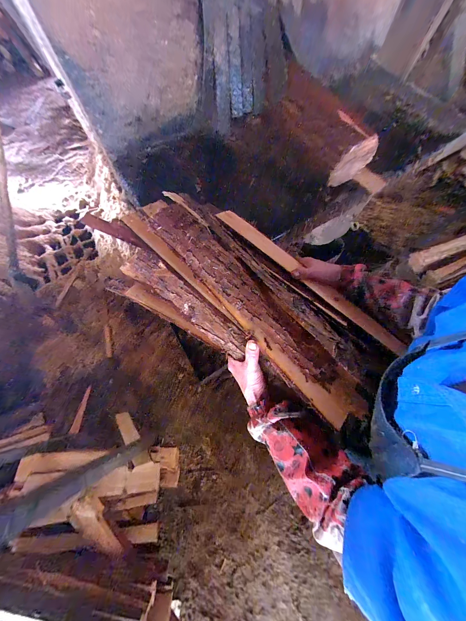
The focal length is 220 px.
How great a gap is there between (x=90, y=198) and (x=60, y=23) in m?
1.637

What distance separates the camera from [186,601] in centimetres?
95.9

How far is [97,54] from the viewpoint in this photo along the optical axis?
54.3 centimetres

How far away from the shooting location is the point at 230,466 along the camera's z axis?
1.178 metres

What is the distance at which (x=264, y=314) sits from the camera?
0.372m

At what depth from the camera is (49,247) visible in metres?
1.721

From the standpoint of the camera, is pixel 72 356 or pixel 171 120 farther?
pixel 72 356

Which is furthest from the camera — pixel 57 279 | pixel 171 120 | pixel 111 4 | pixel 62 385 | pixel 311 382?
pixel 57 279

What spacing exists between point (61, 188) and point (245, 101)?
2.210 meters

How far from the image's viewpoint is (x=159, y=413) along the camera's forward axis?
123.4cm

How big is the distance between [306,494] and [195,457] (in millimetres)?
1053

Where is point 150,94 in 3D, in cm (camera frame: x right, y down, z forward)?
(-24.7, -64.5, 65.2)

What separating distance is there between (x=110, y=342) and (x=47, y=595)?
99.7 cm

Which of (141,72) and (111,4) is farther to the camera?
(141,72)

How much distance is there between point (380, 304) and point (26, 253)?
2.209 m

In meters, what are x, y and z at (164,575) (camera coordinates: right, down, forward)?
(-0.239, 0.927, 0.763)

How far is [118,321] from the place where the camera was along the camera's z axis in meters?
1.453

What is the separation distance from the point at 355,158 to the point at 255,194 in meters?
0.414

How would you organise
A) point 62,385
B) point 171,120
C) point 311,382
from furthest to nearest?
point 62,385 → point 171,120 → point 311,382

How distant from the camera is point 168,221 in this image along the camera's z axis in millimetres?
384

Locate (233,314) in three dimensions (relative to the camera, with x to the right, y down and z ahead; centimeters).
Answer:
(0.1, 0.7, 36.8)

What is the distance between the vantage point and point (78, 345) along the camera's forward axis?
1391mm

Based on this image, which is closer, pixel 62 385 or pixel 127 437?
pixel 127 437
